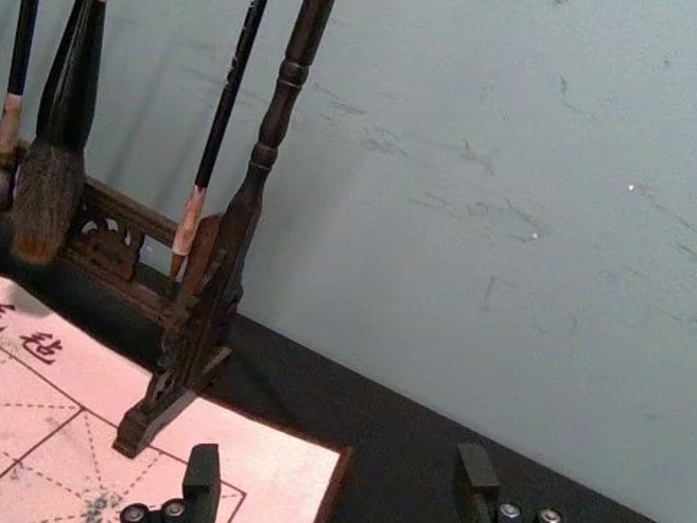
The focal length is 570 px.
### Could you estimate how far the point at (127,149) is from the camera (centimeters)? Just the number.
43.1

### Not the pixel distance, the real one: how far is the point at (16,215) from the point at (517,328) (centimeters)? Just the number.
32.4

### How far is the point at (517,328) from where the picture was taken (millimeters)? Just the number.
405

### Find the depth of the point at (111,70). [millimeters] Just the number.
417

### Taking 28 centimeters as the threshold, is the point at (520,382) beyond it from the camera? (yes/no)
yes

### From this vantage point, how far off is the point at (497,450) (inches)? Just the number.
16.4

